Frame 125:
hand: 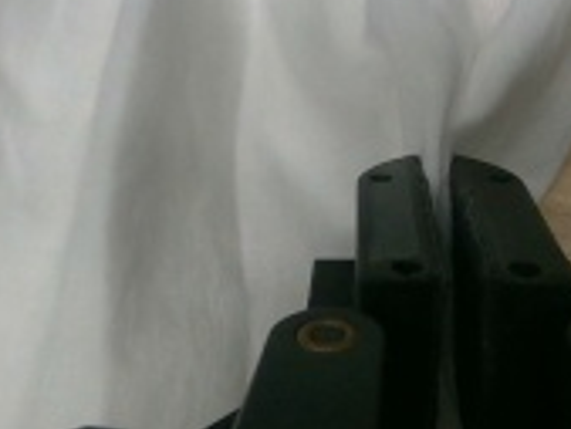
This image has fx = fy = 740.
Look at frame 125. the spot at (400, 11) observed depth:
13.5cm.
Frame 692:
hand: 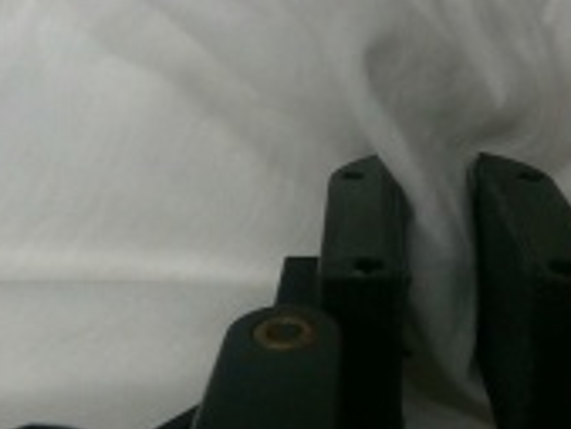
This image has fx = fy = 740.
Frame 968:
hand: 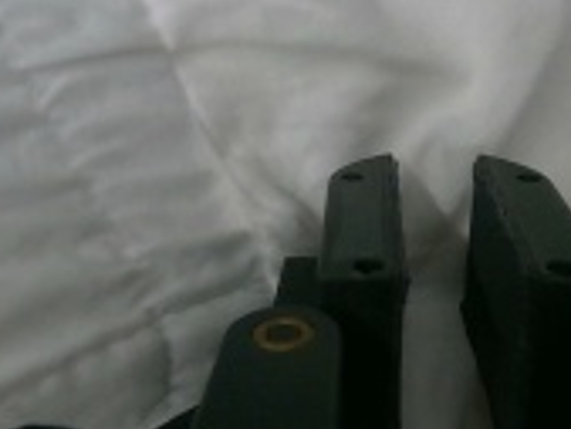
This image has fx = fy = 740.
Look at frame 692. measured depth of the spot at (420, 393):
8.6cm.
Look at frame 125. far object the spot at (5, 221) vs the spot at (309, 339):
The spot at (5, 221).
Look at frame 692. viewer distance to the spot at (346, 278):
7.3cm.
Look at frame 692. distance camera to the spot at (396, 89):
10.0cm.
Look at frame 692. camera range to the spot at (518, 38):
10.5cm.
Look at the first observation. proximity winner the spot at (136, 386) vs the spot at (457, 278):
The spot at (457, 278).
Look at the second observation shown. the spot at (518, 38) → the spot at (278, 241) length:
4.6cm.
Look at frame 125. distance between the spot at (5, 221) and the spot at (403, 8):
9.2cm.
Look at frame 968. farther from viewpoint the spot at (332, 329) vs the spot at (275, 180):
The spot at (275, 180).
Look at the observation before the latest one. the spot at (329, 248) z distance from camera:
7.8cm.
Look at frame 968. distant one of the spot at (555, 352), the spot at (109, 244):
The spot at (109, 244).
